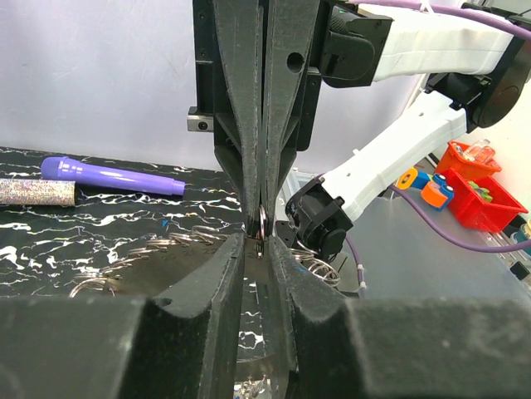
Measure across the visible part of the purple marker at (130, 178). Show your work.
Physical size ~ 23.4 cm
Edges: (41, 165), (184, 186)
Apparent size = sqrt((184 - 41)**2 + (186 - 165)**2) = 145 px
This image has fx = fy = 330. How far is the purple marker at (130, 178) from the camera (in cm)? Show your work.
Distance = focal length * physical size / apparent size = 330 * 23.4 / 145 = 53.3 cm
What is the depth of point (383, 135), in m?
0.43
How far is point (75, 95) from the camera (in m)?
0.59
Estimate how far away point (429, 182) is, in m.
0.79
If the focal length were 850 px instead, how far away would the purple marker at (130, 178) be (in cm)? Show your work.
Distance = focal length * physical size / apparent size = 850 * 23.4 / 145 = 137.2 cm
